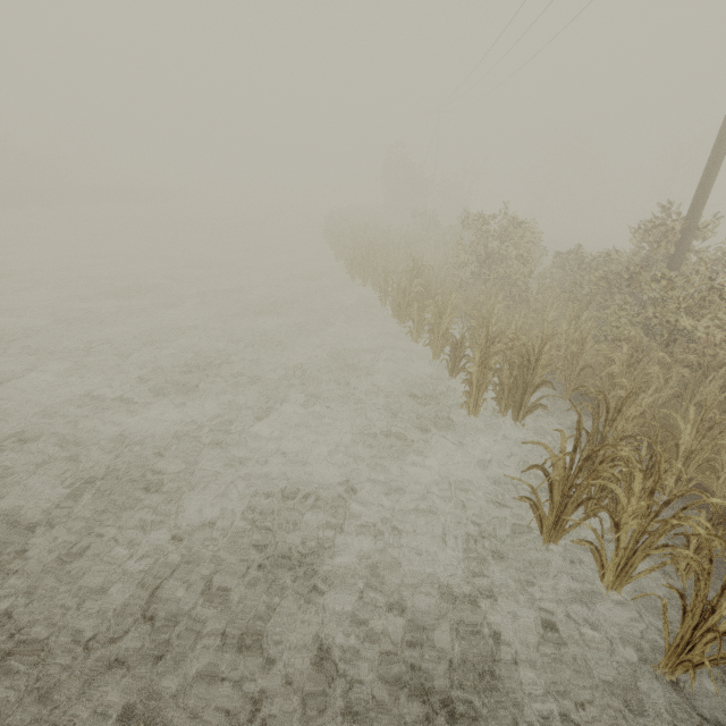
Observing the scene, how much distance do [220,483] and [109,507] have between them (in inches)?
52.3

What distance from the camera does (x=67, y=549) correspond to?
161 inches

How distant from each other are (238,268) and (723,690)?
18.8 metres

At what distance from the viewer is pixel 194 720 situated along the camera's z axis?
289 centimetres

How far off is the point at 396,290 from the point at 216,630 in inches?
387

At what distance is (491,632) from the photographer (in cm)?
367

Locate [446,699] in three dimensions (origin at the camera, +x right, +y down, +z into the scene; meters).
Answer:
(0.72, 2.92, 3.15)

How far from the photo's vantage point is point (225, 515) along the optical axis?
4668 mm

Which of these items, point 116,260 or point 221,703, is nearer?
point 221,703

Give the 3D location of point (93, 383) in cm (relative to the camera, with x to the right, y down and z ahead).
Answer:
(-536, 42, 723)

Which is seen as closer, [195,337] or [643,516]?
[643,516]

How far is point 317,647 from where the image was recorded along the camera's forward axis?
3426 mm

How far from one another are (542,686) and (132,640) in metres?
3.78

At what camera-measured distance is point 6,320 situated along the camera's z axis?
9773mm

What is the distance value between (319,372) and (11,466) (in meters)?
5.30

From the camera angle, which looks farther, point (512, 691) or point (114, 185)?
point (114, 185)

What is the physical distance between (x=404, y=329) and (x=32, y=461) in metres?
9.07

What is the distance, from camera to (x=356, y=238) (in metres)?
19.1

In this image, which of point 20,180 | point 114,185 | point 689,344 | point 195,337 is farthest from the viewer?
point 114,185

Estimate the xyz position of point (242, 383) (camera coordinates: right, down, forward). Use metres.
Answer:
(-2.56, 0.44, 7.69)

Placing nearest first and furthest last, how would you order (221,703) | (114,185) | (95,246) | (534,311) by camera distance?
(221,703)
(534,311)
(95,246)
(114,185)

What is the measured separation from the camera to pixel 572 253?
42.1ft
